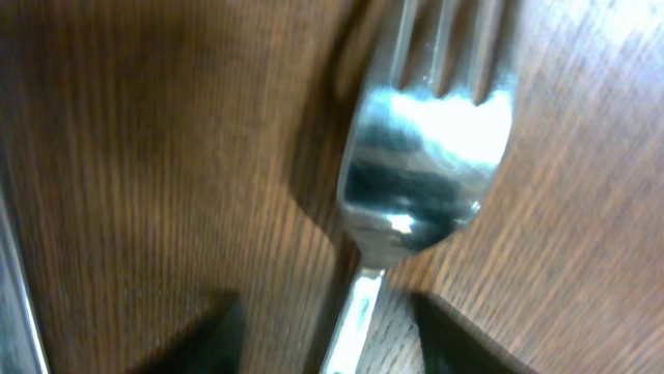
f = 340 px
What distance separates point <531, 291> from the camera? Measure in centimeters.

9.2

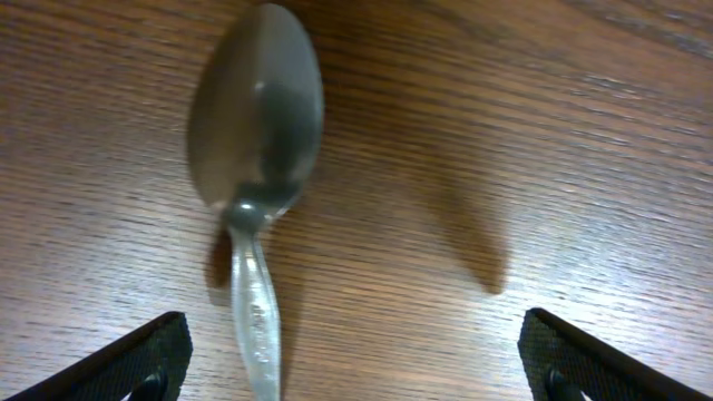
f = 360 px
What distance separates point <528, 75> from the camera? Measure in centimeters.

7.8

